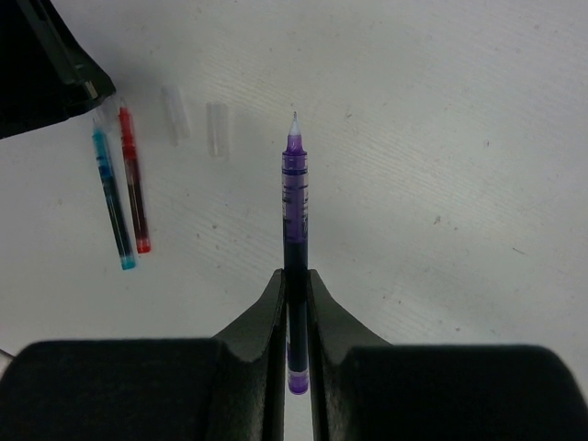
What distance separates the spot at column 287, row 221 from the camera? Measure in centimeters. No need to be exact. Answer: 13 cm from the camera.
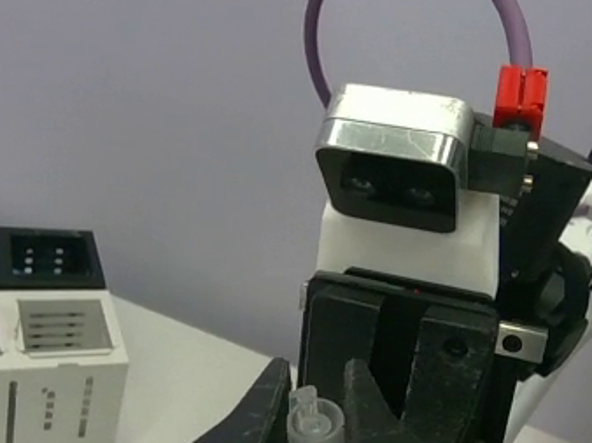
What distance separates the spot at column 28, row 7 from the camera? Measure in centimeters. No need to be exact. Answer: 85 cm from the camera.
